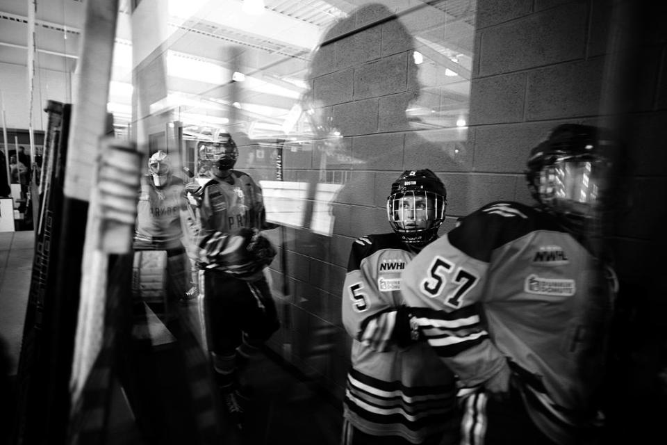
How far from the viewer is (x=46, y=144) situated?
1.40 ft

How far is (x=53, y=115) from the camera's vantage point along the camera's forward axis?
0.41m

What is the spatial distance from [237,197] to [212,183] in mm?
146

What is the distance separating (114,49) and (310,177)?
1769 mm

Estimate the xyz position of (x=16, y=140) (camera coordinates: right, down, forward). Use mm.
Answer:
(-1121, -291, 1251)

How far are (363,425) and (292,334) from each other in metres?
1.11

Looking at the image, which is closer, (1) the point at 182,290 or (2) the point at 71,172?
(2) the point at 71,172

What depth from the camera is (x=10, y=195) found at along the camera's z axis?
1.44m

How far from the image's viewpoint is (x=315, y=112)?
203 cm

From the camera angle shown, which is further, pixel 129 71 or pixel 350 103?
pixel 350 103

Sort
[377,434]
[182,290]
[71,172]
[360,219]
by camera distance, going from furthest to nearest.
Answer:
[360,219], [377,434], [182,290], [71,172]

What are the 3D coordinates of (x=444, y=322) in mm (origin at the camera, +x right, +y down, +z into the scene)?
(272, 245, 869)

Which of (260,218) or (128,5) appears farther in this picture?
(260,218)

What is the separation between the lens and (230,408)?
1524 mm

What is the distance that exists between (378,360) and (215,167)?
1.14 metres

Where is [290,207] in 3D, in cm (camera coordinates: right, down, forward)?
(-27, -9, 220)

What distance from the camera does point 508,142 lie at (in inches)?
49.2

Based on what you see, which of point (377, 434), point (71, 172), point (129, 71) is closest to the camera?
point (71, 172)

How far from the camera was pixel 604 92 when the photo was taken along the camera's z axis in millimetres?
572

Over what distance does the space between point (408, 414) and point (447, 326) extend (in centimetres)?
52

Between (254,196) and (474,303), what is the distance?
1342 mm

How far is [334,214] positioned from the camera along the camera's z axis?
78.8 inches

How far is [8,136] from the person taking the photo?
132 centimetres
